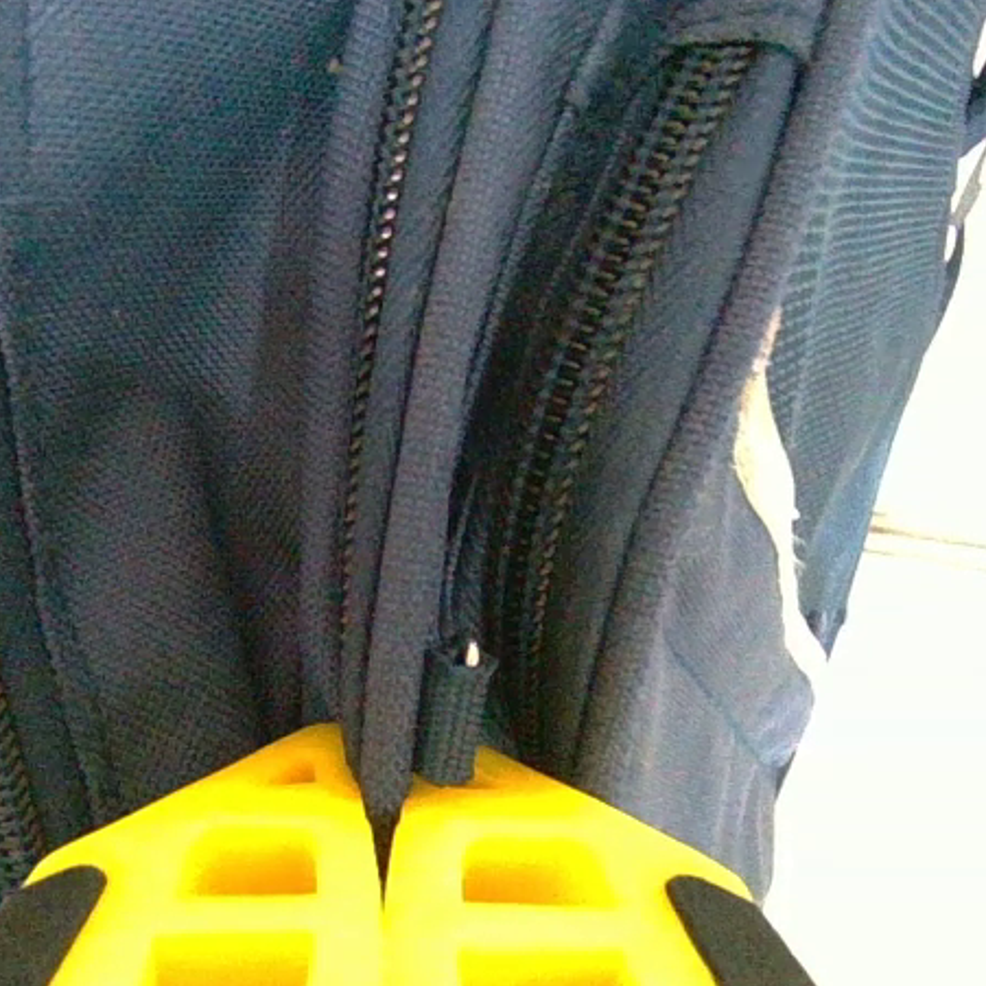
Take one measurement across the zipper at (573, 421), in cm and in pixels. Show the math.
Actual size ≈ 5.9 cm
Endpoints: (500, 657), (691, 48)
Apparent size = √((691 - 500)² + (657 - 48)²) = 638 px
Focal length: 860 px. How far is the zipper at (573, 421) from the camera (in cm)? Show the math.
Depth = focal length × actual size / apparent size = 860 × 5.9 / 638 = 8.0 cm
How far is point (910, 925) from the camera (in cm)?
60.0
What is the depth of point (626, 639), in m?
0.082
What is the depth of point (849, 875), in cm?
63.4
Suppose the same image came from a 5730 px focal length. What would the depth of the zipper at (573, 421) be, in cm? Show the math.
Depth = focal length × actual size / apparent size = 5730 × 5.9 / 638 = 53.0 cm
